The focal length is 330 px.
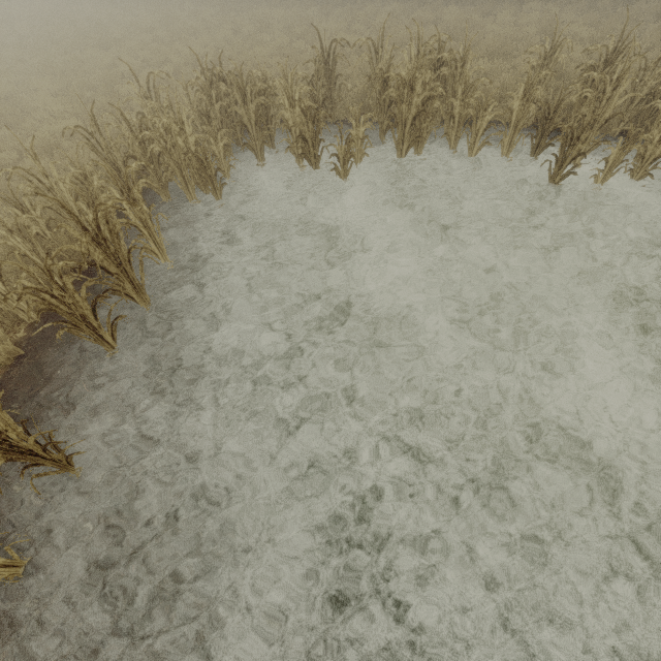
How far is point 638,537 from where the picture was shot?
335cm

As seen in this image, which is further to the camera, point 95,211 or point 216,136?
point 216,136

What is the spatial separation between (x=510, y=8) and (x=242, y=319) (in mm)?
16140

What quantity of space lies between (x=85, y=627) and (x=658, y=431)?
21.2 ft

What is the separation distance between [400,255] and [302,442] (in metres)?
3.70

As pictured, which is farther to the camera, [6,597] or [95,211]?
[95,211]

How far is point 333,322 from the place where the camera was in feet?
16.9

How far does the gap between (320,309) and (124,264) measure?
9.68 ft

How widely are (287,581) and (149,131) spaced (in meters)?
7.25

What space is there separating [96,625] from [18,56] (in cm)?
2242

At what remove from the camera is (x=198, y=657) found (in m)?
2.93

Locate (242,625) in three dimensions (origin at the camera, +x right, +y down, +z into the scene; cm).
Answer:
(-82, 273, 306)

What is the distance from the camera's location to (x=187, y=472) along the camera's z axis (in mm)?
3877

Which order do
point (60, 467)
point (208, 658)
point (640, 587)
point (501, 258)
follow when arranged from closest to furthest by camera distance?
point (208, 658), point (640, 587), point (60, 467), point (501, 258)

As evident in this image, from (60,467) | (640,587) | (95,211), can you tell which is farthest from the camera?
(95,211)

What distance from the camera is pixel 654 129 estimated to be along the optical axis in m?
5.92

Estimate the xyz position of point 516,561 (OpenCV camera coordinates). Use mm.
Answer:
(1848, 2288, 3275)

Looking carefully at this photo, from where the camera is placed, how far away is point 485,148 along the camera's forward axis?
305 inches

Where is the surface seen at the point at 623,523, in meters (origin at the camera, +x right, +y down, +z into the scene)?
(3.04, 2.00, 3.43)

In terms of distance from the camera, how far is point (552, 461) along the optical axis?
12.5 feet

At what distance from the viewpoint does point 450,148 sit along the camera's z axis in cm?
765

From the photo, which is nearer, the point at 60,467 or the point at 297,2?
the point at 60,467

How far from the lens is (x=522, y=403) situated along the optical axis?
4.26 metres
